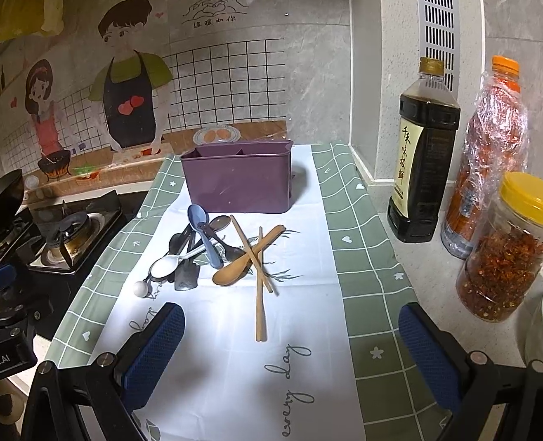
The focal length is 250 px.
pixel (340, 144) camera depth: 54.6 centimetres
depth at pixel (294, 424): 16.2 centimetres
estimated depth of pixel (328, 402): 17.5 centimetres
pixel (329, 254) camera range: 34.2 centimetres
Euclidean pixel (355, 138)–pixel (319, 238): 27.3 centimetres
